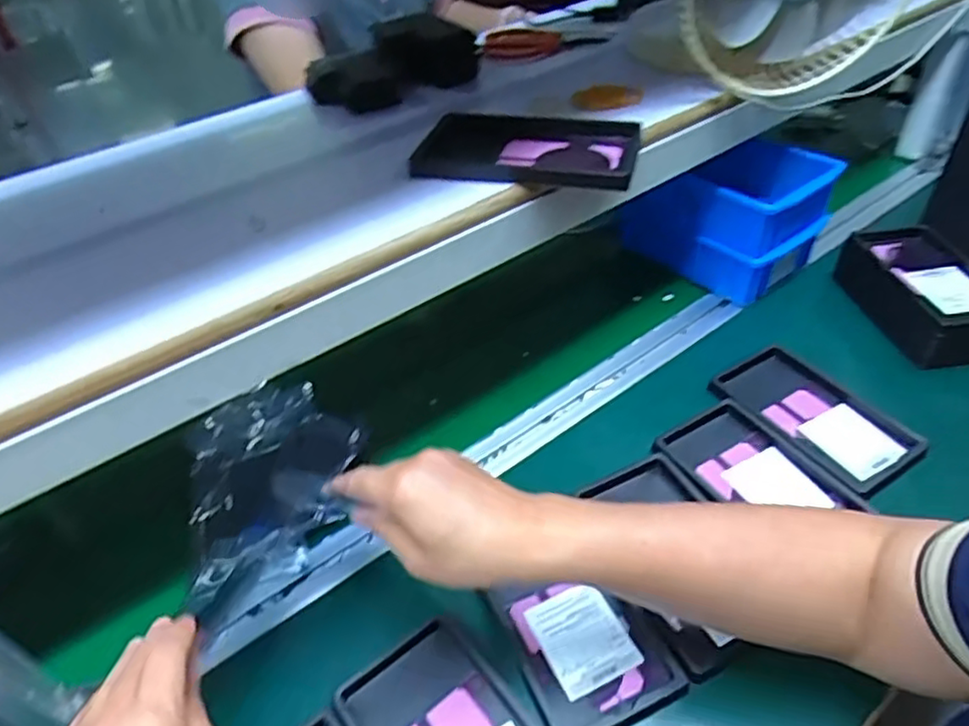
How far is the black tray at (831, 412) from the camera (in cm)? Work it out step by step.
Edge pixels: (742, 363), (900, 473)
True size ≈ 17.1 cm
Size in pixels = √((900 - 742)² + (473 - 363)²) = 193 px
Focal length ≈ 670 px
Depth = focal length · true size / size in pixels = 670 · 17.1 / 193 = 59.4 cm
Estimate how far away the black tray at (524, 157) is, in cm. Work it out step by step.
Edge pixels: (419, 144), (637, 157)
True size ≈ 16.6 cm
Size in pixels = √((637 - 419)² + (157 - 144)²) = 218 px
Depth = focal length · true size / size in pixels = 670 · 16.6 / 218 = 51.0 cm
